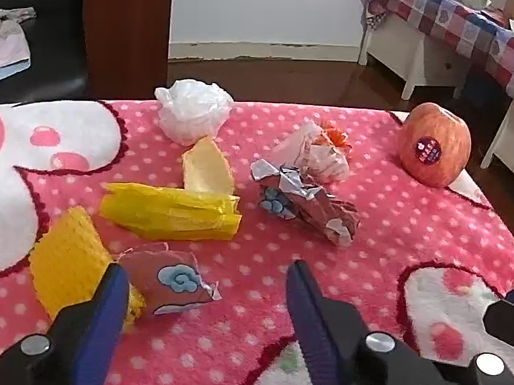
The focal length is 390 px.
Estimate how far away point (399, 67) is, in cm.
164.6
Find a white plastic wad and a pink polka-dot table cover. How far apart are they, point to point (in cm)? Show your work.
White plastic wad: at (193, 109), depth ≈ 31.5 cm
Pink polka-dot table cover: at (400, 244), depth ≈ 28.7 cm
Gap across the image ≈ 20.3 cm
Depth gap = 31.5 - 28.7 = 2.8 cm
Distance = √(gap across the image² + depth gap²) = √(20.3² + 2.8²) = 20.5 cm
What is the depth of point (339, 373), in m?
0.071
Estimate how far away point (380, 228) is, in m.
0.300
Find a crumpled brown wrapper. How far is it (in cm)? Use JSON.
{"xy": [169, 278], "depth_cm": 20.4}
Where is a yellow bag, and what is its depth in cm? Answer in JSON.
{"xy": [172, 212], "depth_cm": 25.7}
